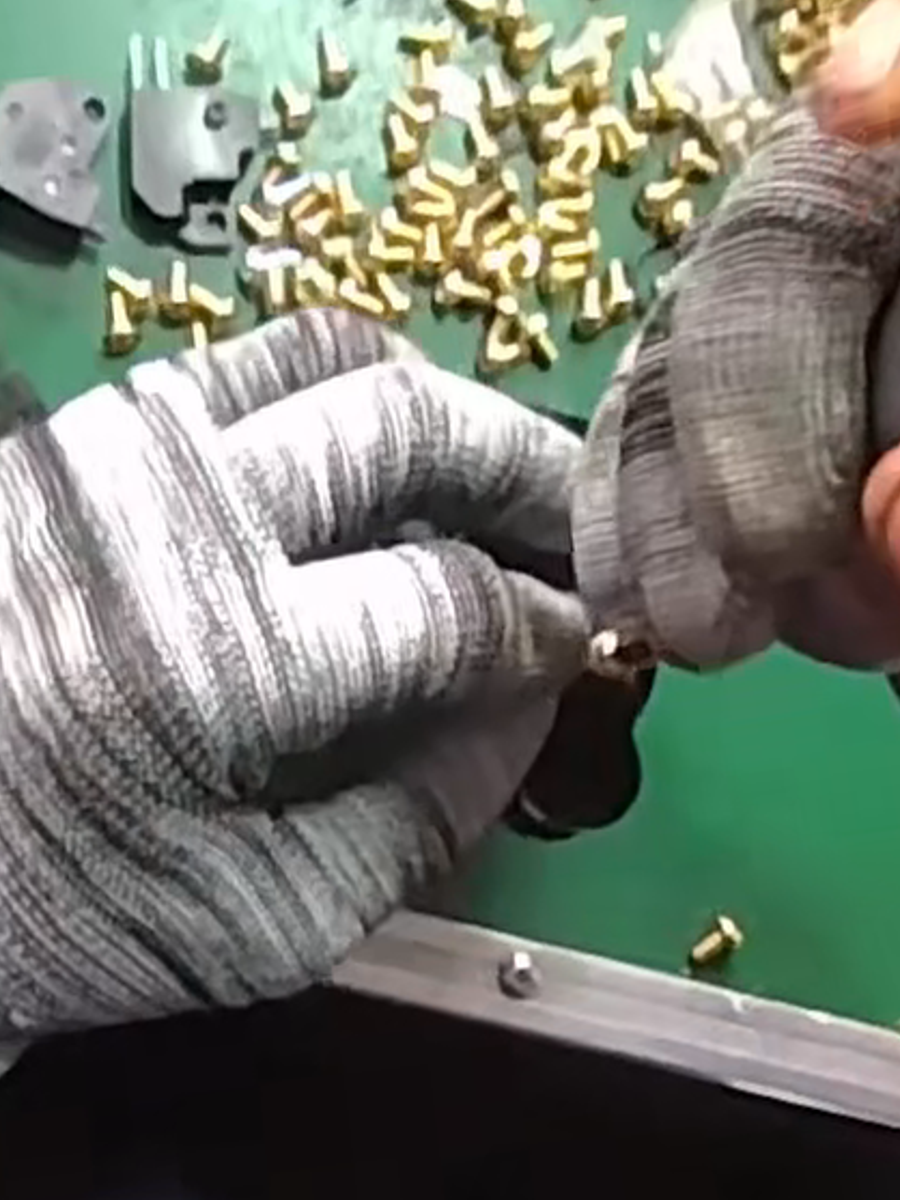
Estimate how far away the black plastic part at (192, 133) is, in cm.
30.3
